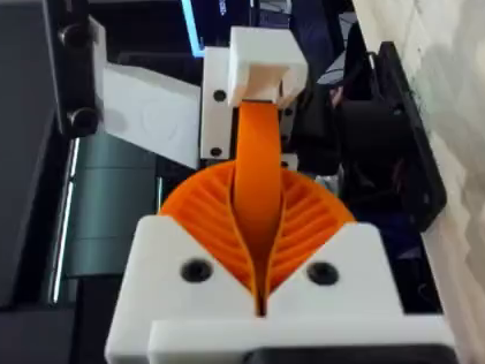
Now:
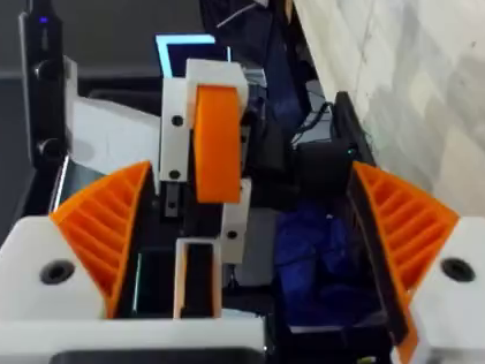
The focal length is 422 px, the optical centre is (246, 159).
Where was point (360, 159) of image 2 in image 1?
[407, 123]
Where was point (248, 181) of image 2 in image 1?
[294, 156]
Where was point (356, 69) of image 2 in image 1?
[407, 18]
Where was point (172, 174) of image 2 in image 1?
[213, 151]
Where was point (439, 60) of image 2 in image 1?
out of view
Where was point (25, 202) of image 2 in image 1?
[49, 132]
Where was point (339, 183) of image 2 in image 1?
[383, 148]
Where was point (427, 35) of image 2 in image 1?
out of view
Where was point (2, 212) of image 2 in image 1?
[28, 143]
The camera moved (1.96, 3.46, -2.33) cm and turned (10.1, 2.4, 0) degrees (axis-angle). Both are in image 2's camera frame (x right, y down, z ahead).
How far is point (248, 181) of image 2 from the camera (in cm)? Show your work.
In image 1: (294, 156)
Lens distortion: small
With the camera's turn undone = (294, 156) rotated by (-10.1, -2.4, 0) degrees = (277, 231)
Shift in y = 231 - 181 = 50 px
Pixels from centre = 231 - 159 = 72 px
Depth = (focal length * move down - pixels from centre * move ahead) / shift = (422 * 3.46 - 72 * (-2.33)) / 50 = (1460.12 - (-167.76)) / 50 = 1627.88 / 50 = 32.6 cm
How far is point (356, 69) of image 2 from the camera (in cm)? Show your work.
In image 1: (407, 18)
Lens distortion: small
With the camera's turn undone = (407, 18) rotated by (-10.1, -2.4, 0) degrees = (381, 98)
Shift in y = 98 - 69 = 29 px
Pixels from centre = 98 - 159 = -61 px
Depth = (focal length * move down - pixels from centre * move ahead) / shift = (422 * 3.46 - (-61) * (-2.33)) / 29 = (1460.12 - 142.13) / 29 = 1317.99 / 29 = 45.4 cm
